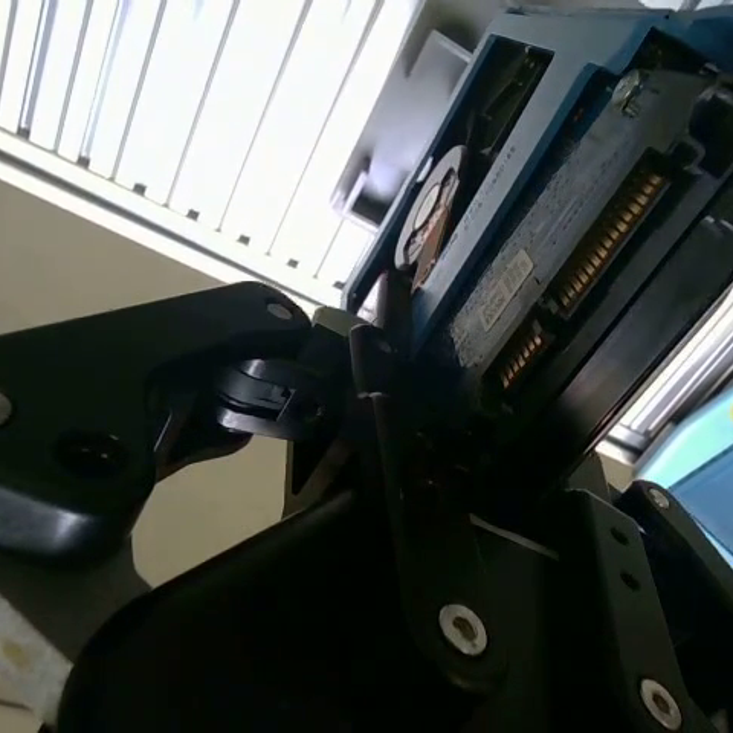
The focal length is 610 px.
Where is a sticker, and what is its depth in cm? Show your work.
Pixel: (518, 271)
Edge pixels: (483, 321), (527, 257)
Apparent size = √((527 - 483)² + (321 - 257)²) = 78 px
True size ≈ 1.5 cm
Depth = focal length × true size / apparent size = 610 × 1.5 / 78 = 11.7 cm
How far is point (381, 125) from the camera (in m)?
0.411
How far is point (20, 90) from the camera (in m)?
0.402
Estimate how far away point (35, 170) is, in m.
0.432
